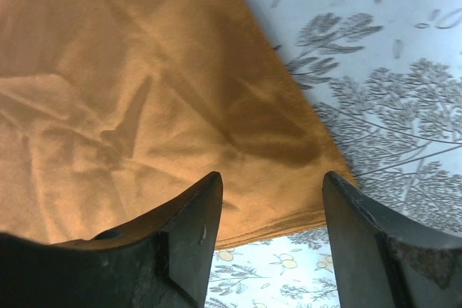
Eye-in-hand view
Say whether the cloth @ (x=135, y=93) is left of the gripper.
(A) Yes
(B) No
(A)
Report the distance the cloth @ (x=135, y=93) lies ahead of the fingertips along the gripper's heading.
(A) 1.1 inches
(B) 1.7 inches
(B)
